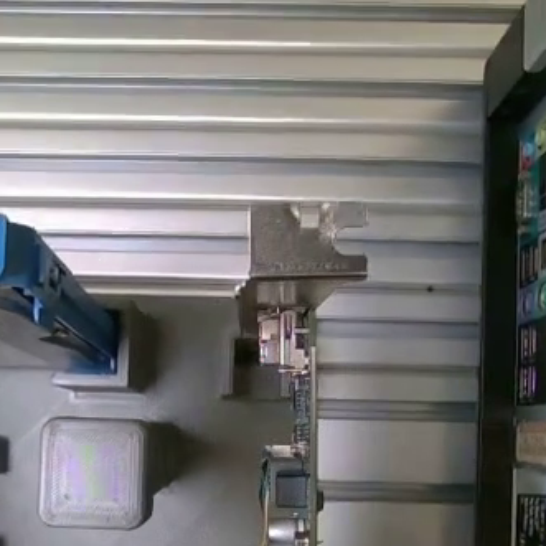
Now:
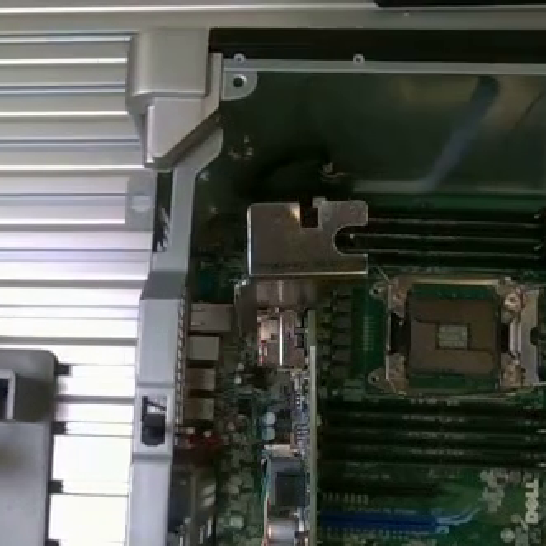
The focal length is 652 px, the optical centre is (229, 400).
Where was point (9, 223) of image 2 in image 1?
[230, 121]
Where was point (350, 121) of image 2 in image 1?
out of view
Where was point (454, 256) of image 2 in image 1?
out of view
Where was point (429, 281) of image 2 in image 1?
out of view
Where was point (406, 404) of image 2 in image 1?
out of view
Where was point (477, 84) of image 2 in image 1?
out of view
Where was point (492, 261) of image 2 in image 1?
out of view
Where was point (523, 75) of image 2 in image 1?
out of view
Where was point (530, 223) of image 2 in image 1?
out of view
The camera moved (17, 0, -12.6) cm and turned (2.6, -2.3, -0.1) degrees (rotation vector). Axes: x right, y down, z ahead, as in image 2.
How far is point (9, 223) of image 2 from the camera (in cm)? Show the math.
In image 1: (230, 121)
Lens distortion: small
With the camera's turn undone = (230, 121) rotated by (-2.6, 2.3, 0.1) degrees = (256, 155)
Shift in x = 256 − 9 = 247 px
Pixels from centre = 256 − 229 = 27 px
Depth = (focal length × move right − pixels from centre × move ahead) / shift = (652 × 17 − 27 × (-12.6)) / 247 = (11084 − (-340.2)) / 247 = 11424.2 / 247 = 46.3 cm
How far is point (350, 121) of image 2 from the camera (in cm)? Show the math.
In image 1: out of view, so can't triangulate
Estimated depth ≈ 33.0 cm
